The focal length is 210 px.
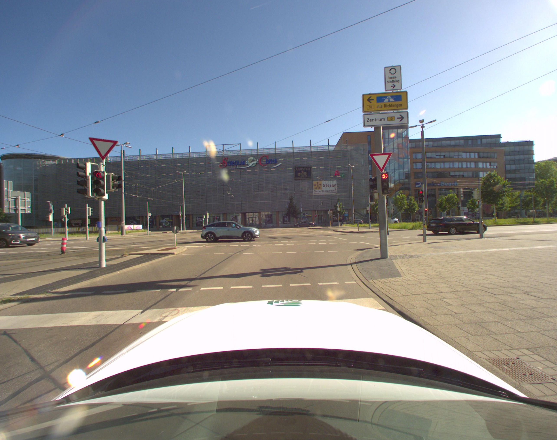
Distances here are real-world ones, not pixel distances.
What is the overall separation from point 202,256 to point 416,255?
868cm

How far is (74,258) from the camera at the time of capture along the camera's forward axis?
9.21m

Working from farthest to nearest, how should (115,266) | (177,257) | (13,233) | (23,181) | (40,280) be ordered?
(23,181)
(13,233)
(177,257)
(115,266)
(40,280)

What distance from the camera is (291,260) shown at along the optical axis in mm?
8101

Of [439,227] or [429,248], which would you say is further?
[439,227]

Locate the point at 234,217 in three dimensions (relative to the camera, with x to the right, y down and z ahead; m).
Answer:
(-13.33, -0.76, 64.37)

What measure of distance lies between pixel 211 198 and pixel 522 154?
106 meters

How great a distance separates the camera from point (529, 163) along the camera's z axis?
71.3 m

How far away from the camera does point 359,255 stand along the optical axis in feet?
28.8

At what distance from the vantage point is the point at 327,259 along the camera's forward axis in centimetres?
813

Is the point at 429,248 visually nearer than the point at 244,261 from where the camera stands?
No

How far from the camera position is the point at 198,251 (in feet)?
35.5

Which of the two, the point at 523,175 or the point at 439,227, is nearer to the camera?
the point at 439,227

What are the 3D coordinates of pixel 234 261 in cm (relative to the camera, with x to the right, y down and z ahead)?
(-169, 155, 800)

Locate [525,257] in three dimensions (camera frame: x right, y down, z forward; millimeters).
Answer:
(7648, 1157, 6436)

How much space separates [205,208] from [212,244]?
53.8 metres

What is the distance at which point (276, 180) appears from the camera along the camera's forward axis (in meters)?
63.0

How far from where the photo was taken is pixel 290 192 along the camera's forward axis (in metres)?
62.6

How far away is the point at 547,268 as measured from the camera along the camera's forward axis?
516cm

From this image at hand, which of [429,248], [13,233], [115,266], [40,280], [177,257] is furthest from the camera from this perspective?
[13,233]

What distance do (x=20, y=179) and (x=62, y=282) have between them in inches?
3888

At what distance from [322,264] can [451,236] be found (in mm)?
13242

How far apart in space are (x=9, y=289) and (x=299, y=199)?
59308mm
